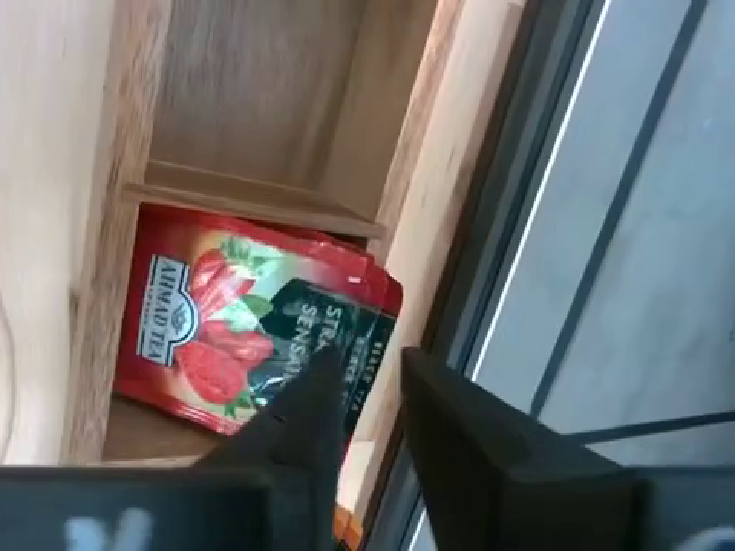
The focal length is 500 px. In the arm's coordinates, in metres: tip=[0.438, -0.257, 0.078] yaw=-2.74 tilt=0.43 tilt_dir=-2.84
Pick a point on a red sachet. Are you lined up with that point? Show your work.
Red sachet: pixel (235, 340)
Going straight down, the gripper lands at: (315, 309)
Error right in the image ~ -0.020 m
Error up in the image ~ -0.010 m
Image right, in the arm's axes = (cos(yaw), sin(yaw)) = (cos(-2.74), sin(-2.74)) = (-0.920, -0.391)
Image up, in the arm's axes = (-sin(yaw), cos(yaw)) = (0.391, -0.920)
Move = error right * image right + error up * image up = -0.020 * (-0.920, -0.391) + (-0.010) * (0.391, -0.920) = (0.014, 0.017) m
Goal = tip + move = (0.438, -0.257) + (0.014, 0.017) = (0.452, -0.240) m
Length of the move = sqrt(0.014**2 + 0.017**2) = 0.022 m
Lined up (within 0.02 m)? 0.022 >= 0.02, so no
